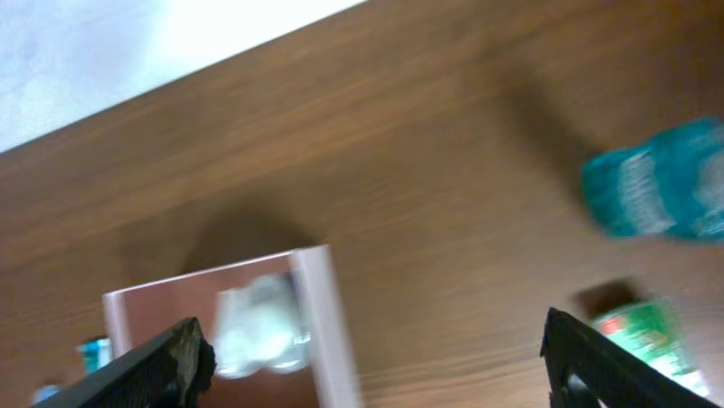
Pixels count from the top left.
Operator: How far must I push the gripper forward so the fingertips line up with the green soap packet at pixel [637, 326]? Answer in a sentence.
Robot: The gripper's remaining advance to be level with the green soap packet at pixel [637, 326] is 17.2 cm.
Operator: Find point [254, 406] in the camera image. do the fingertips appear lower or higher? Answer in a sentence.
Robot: In the camera image, the fingertips appear higher than point [254, 406].
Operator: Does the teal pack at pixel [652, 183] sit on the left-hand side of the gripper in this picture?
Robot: no
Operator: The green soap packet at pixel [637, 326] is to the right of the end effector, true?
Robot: yes
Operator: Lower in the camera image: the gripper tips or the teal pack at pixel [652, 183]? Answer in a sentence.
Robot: The gripper tips are lower in the camera image.
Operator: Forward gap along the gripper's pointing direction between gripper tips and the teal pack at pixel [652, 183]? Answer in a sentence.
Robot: In the pointing direction, the distance still to close between the jaws and the teal pack at pixel [652, 183] is 16.3 cm.
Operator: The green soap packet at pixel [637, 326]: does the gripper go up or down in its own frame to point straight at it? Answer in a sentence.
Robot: To aim directly at the green soap packet at pixel [637, 326], the end effector must shift, in its own frame, down.
